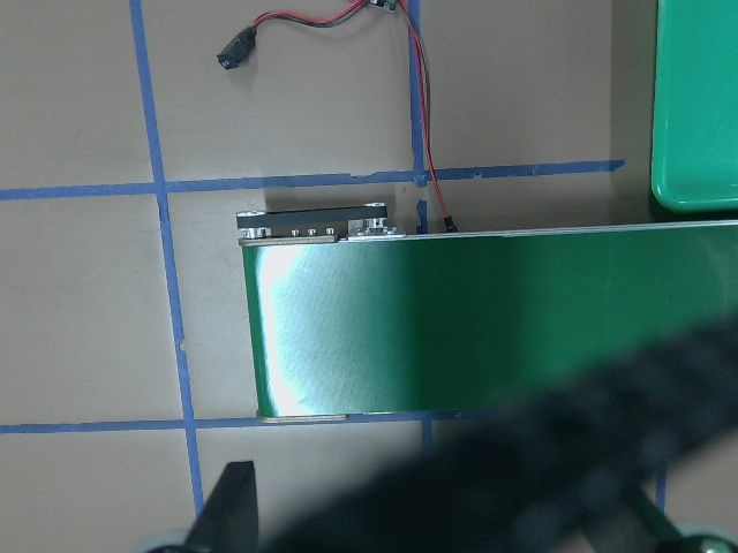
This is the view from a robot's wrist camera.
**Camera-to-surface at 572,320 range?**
approx. 439 millimetres

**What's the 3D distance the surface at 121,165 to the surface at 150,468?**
approx. 307 millimetres

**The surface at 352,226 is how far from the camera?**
approx. 446 millimetres

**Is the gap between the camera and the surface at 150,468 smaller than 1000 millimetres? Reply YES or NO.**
YES

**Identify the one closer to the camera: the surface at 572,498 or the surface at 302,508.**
the surface at 572,498

